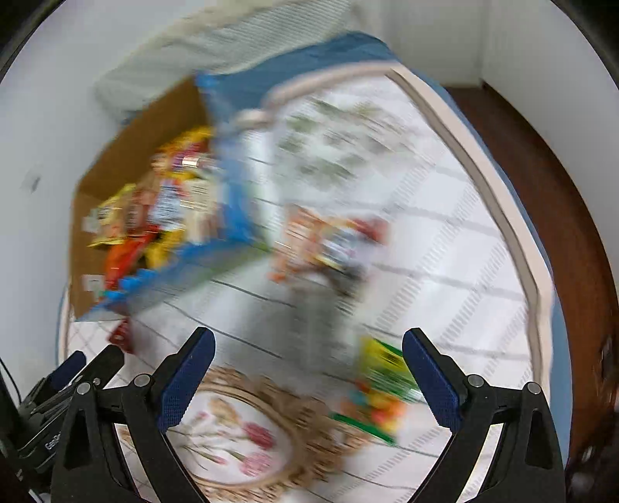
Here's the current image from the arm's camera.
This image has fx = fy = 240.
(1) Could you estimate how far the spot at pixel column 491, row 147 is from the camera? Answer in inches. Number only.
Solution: 39.8
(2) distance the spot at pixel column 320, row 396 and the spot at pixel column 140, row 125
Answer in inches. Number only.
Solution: 16.7
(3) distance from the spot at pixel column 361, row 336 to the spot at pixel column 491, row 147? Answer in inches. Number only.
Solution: 60.6
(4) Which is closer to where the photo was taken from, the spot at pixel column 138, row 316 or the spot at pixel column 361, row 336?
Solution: spot at pixel column 361, row 336
